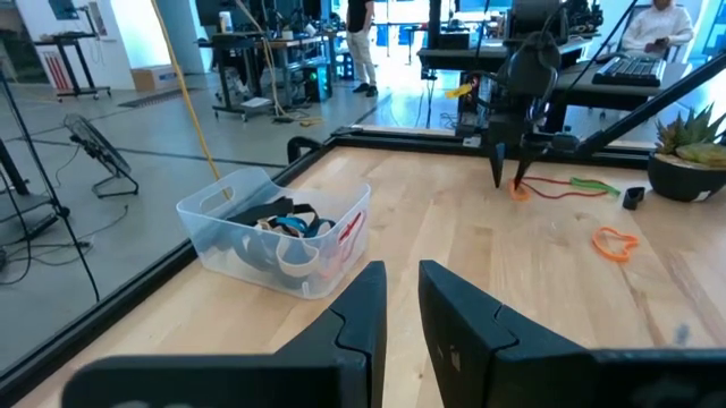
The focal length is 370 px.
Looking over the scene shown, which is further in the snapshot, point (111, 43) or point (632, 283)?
point (111, 43)

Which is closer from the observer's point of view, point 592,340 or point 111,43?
point 592,340

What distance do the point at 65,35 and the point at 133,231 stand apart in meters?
4.456

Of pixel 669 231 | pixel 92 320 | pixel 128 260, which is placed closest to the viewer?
pixel 92 320

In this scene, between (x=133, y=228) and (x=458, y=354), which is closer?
(x=458, y=354)

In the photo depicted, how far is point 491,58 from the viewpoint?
46.41 inches

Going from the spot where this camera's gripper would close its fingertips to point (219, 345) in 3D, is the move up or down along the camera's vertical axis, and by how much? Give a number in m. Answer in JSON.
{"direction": "down", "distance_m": 0.106}

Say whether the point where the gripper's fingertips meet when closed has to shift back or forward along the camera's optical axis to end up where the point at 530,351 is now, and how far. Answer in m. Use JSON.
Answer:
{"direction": "back", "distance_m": 0.054}

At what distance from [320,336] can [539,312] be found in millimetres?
349

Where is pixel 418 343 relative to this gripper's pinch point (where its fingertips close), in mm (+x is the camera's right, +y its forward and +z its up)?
(36, 215, -102)

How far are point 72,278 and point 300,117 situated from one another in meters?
2.975

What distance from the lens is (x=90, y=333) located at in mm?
339

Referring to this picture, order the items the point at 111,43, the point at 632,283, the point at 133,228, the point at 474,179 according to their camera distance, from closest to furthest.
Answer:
the point at 632,283 < the point at 474,179 < the point at 133,228 < the point at 111,43

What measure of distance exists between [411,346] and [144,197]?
9.116ft

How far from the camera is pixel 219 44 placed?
397.2 cm

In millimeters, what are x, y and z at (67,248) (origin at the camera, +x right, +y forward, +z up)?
(-1657, 2015, -230)

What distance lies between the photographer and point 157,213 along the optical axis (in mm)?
2362

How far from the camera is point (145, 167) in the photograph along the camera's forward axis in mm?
3108

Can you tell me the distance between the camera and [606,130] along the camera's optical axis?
2.196ft

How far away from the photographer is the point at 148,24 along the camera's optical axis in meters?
5.289

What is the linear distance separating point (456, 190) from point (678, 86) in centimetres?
41.1

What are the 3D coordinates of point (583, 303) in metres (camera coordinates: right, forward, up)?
(0.217, 0.363, -0.096)

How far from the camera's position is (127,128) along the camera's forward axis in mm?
4206

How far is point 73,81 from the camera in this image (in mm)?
5052

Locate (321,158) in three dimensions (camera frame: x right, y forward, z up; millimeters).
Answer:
(-92, 766, 103)

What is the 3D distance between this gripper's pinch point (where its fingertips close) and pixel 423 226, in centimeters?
40.3

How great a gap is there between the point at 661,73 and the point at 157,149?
3.797 meters
